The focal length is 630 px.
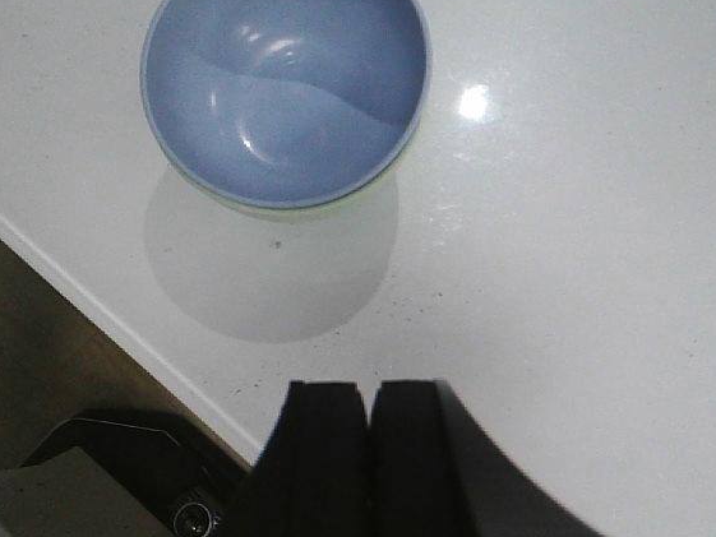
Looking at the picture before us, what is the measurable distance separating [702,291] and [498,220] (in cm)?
11.0

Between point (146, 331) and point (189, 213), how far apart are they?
2.68 inches

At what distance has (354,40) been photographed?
33.4cm

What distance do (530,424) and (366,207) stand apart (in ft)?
0.462

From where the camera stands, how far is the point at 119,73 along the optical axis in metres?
0.375

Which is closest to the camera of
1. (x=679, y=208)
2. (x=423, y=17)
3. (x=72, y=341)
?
(x=423, y=17)

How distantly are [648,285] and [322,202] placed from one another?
18.0 centimetres

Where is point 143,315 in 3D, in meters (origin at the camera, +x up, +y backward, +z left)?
(-0.025, -0.331, 0.112)

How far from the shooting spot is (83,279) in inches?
13.28

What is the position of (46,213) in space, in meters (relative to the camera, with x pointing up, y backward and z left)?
(0.030, -0.349, 0.172)

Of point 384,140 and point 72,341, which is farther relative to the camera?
point 72,341

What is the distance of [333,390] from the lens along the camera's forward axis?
0.350 feet

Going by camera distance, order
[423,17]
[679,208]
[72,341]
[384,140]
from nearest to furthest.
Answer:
1. [423,17]
2. [384,140]
3. [679,208]
4. [72,341]

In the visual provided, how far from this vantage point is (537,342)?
323 mm

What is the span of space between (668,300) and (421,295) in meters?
0.127

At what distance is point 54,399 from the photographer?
0.967m

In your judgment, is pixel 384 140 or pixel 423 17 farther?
pixel 384 140

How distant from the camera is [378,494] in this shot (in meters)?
0.089

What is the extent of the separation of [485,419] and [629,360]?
0.260 feet

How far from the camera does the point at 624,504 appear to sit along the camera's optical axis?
30.0cm

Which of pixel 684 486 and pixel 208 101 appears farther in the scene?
pixel 208 101

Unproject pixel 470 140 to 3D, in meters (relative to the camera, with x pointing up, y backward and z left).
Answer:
(0.073, -0.358, -0.064)

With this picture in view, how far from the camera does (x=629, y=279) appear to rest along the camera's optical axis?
33.2cm
